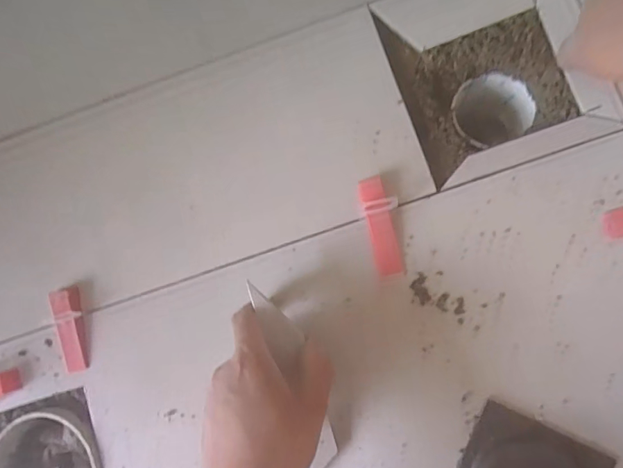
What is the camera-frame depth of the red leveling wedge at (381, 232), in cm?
36.2
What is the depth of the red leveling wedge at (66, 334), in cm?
38.8
